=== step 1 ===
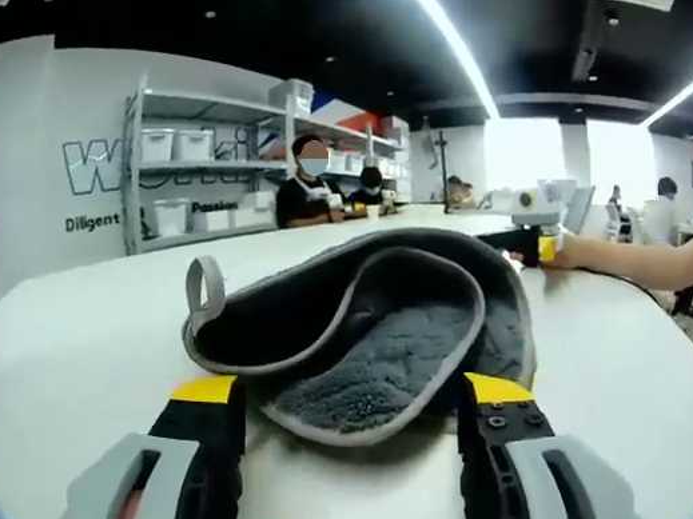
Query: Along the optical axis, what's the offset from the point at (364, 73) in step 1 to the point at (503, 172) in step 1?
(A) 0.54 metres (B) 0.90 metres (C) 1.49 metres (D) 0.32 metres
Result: (C)
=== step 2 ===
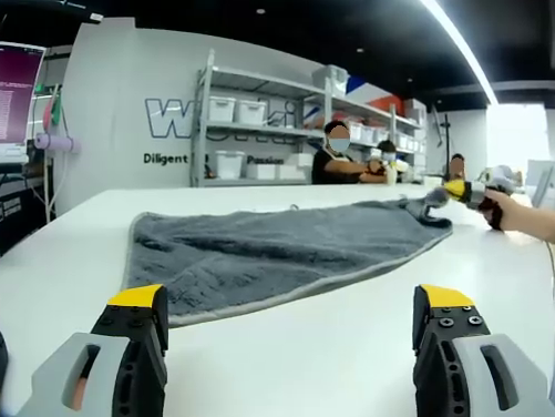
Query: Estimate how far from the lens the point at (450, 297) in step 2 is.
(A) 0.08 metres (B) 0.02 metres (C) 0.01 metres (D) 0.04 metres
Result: (A)
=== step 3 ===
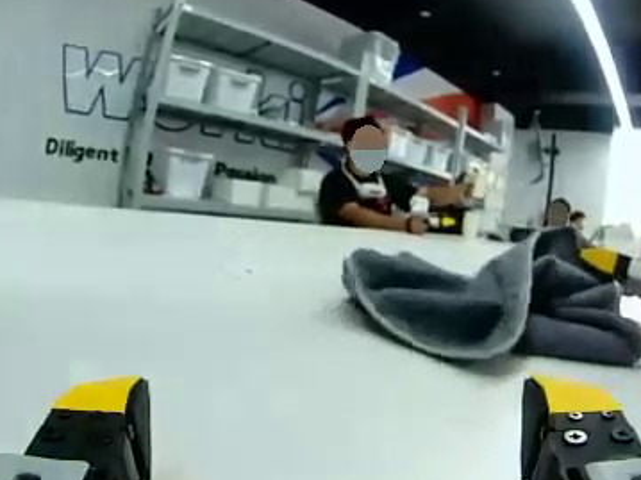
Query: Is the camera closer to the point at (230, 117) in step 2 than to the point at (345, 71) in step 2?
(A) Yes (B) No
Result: (A)
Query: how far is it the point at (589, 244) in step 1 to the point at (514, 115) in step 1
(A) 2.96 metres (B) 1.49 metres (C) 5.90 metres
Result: (C)
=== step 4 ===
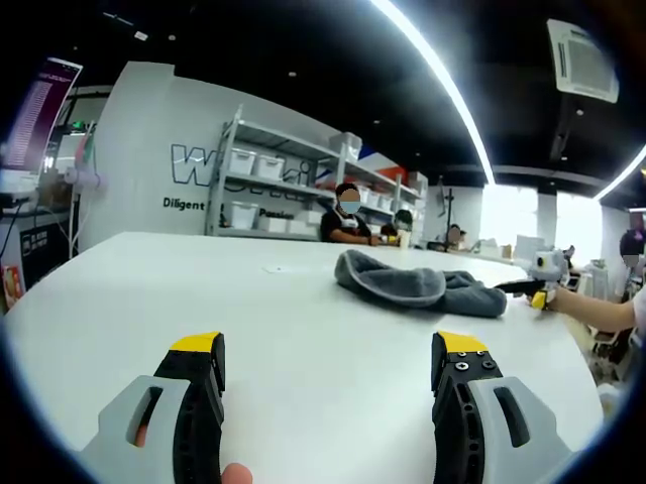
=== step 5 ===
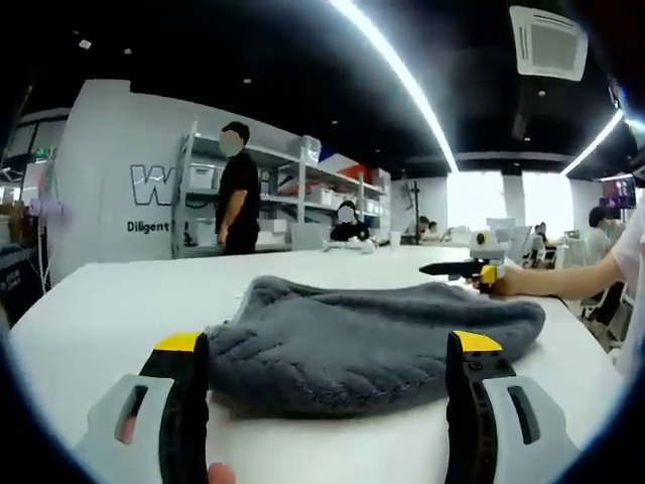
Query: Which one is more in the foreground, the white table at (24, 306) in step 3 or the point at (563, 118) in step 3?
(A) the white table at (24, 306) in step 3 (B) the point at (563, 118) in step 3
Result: (A)
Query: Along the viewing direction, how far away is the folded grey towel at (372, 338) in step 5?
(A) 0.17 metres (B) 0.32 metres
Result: (A)
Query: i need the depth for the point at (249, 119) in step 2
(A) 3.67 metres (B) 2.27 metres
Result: (B)
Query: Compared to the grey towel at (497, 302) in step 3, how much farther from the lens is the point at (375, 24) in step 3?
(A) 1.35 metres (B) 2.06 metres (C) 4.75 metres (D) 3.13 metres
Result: (D)
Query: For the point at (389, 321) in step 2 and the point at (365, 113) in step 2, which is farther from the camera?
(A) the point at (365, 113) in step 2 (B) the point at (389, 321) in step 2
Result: (A)
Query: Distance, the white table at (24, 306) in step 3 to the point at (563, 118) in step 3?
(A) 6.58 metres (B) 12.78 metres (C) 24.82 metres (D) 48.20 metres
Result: (A)
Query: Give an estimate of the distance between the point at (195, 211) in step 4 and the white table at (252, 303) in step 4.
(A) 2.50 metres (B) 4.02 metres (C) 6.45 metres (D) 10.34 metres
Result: (A)
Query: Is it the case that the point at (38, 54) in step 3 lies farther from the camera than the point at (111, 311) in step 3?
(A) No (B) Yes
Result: (B)
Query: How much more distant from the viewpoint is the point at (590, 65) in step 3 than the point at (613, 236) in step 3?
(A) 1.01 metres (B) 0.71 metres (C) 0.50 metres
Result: (C)
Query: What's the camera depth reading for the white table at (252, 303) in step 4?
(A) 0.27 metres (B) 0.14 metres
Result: (A)
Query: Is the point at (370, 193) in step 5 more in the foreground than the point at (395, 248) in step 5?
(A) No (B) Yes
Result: (A)
